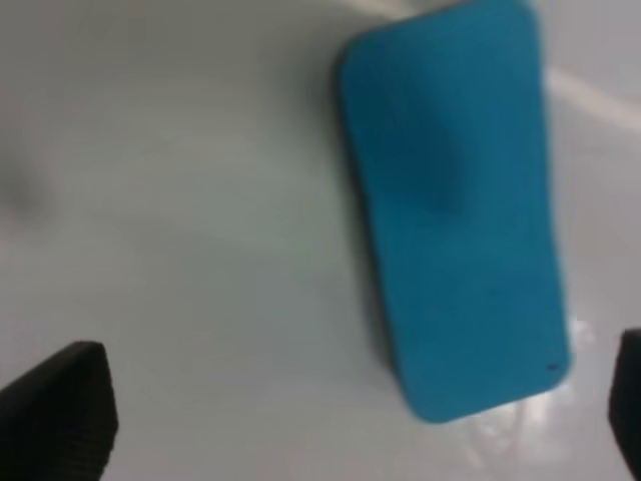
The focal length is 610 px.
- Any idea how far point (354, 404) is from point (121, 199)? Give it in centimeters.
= 8.7
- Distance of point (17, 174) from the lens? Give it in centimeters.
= 14.9
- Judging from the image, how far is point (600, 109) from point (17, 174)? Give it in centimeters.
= 15.5
